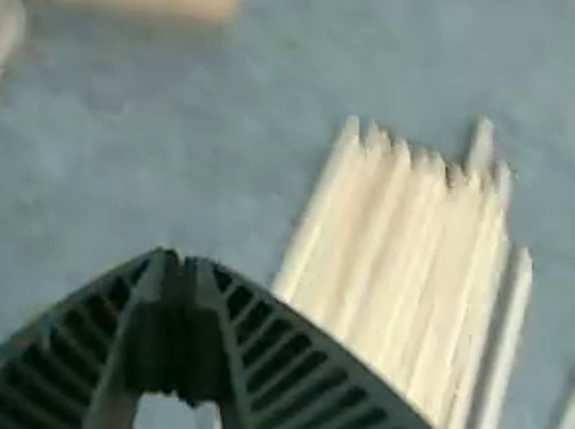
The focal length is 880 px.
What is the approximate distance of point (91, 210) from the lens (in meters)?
0.39

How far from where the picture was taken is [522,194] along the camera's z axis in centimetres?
42.9

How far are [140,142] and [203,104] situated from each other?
3.7cm

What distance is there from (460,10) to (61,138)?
0.724ft

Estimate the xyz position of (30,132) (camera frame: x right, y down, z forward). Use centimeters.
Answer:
(-11.9, -3.8, 40.3)

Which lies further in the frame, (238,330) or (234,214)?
(234,214)

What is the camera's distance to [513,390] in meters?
0.39

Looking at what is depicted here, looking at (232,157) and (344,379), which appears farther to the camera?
(232,157)

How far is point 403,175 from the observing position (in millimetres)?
423

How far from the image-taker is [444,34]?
46.3 cm

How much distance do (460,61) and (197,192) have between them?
0.514ft

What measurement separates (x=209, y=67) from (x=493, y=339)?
7.21 inches

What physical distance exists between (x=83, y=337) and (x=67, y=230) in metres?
0.28

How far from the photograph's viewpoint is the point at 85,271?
0.38m

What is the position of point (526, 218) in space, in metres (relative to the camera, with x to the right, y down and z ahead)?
(0.111, 0.001, 0.424)

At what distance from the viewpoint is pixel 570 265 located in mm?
418

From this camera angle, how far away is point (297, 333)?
113 mm

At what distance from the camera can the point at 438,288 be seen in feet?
1.32

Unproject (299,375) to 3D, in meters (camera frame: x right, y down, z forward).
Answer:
(0.001, 0.019, 0.107)

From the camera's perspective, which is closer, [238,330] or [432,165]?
[238,330]

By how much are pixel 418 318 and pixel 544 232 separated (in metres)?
0.08
